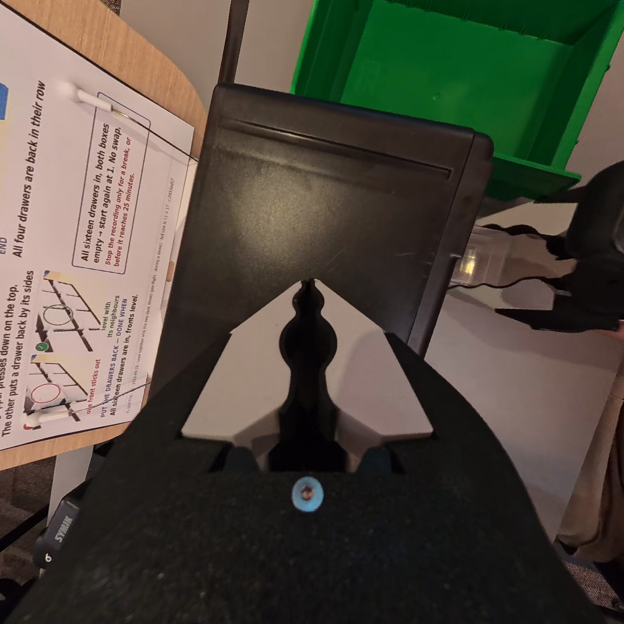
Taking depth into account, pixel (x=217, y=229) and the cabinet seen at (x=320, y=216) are 6 centimeters apart.
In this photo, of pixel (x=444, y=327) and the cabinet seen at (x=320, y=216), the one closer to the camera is the cabinet seen at (x=320, y=216).
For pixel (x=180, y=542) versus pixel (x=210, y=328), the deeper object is pixel (x=210, y=328).
